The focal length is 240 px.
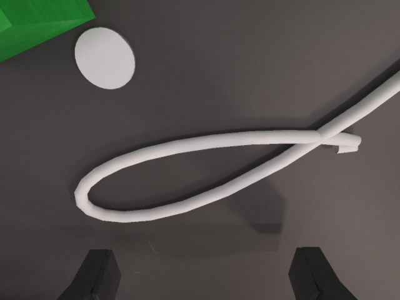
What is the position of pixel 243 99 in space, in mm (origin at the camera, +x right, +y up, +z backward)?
(17, 20, -95)

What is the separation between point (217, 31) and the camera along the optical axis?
0.271 ft

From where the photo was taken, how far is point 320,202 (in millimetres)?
123

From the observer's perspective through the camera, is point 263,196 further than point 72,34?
Yes

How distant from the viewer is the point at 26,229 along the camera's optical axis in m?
0.133

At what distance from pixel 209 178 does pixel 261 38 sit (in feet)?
0.209

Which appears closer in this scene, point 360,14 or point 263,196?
point 360,14

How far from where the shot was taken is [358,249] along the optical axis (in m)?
0.143

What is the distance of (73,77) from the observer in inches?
3.56

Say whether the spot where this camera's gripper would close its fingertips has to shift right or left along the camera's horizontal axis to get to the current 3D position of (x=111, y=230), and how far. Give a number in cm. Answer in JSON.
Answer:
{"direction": "left", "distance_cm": 5.2}

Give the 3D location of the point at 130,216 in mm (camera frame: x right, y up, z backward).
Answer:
(-35, -34, -121)

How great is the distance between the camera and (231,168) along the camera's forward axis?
0.367 ft

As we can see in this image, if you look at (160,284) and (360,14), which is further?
(160,284)

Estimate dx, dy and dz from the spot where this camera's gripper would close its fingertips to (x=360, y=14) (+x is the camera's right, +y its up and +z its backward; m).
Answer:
(0.051, 0.104, 0.045)

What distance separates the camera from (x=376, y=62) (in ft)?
0.288

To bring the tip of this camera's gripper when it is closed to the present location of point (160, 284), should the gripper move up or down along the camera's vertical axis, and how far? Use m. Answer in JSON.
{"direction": "down", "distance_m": 0.032}

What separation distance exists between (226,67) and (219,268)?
0.403 feet

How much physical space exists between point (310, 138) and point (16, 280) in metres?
0.199

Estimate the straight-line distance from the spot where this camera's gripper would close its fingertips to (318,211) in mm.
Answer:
66

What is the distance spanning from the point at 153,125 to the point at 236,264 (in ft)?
0.344

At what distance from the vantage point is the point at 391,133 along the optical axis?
0.103 meters

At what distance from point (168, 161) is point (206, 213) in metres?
0.038

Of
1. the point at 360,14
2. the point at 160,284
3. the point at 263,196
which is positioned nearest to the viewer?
the point at 360,14

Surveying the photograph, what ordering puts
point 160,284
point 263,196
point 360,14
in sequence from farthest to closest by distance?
1. point 160,284
2. point 263,196
3. point 360,14

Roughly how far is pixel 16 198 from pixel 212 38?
0.123 metres

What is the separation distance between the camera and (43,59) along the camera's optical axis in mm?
87

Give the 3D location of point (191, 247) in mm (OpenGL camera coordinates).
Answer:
(-5, -58, -141)
